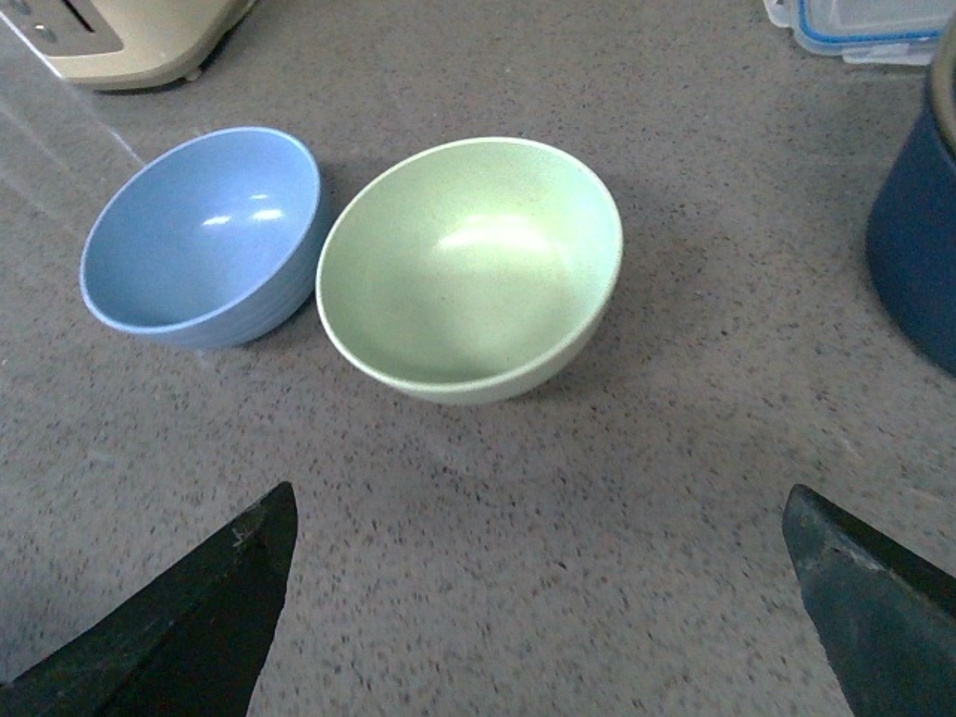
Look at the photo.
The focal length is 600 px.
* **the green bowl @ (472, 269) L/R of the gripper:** left
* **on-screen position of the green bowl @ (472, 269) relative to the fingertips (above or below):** above
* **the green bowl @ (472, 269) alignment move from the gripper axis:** left: 1.2 centimeters; down: 4.0 centimeters
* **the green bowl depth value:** 30.4 centimeters
